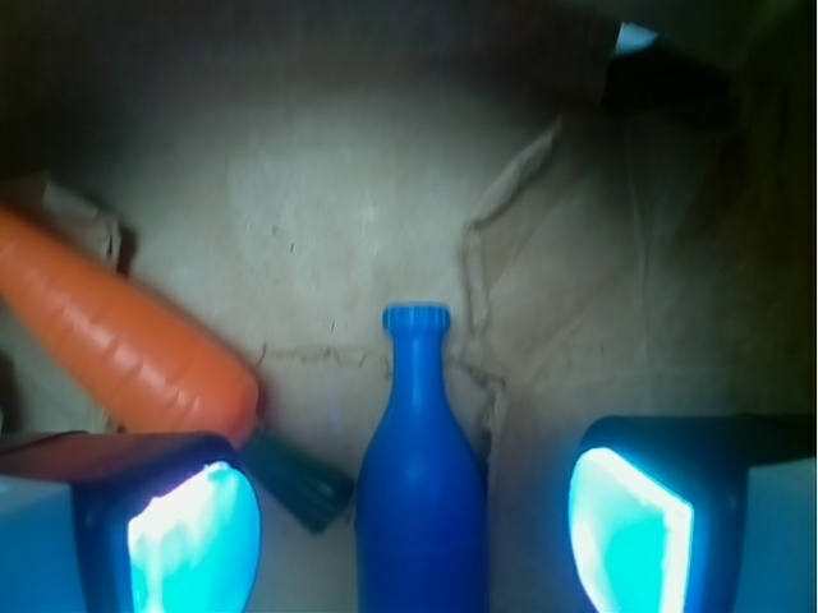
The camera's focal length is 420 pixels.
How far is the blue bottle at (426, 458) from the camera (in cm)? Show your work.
Physical size ≈ 2.7 cm
Edge pixels: (364, 458), (474, 458)
Apparent size = 474 − 364 = 110 px
Depth = focal length × physical size / apparent size = 420 × 2.7 / 110 = 10.3 cm
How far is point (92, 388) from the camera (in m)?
0.096
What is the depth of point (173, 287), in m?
0.117
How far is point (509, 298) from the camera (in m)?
0.114
